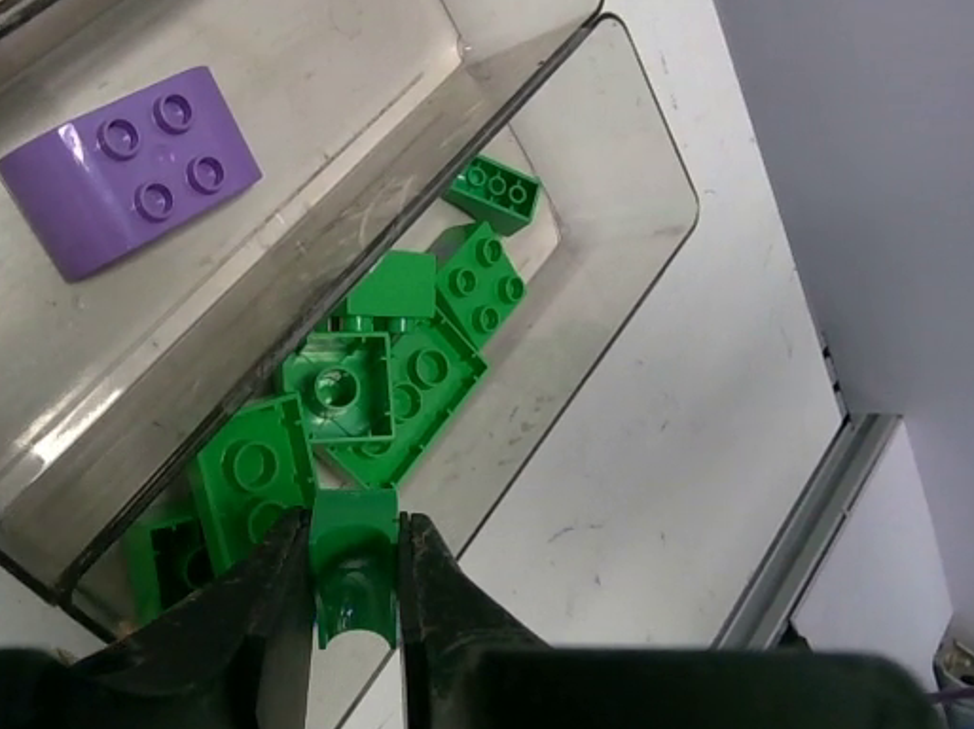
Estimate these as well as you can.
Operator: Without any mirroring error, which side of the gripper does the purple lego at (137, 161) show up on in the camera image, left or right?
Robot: left
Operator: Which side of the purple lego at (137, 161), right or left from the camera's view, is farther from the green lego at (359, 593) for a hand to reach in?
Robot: left
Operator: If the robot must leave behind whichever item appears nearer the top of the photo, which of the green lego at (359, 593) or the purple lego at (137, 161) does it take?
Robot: the green lego
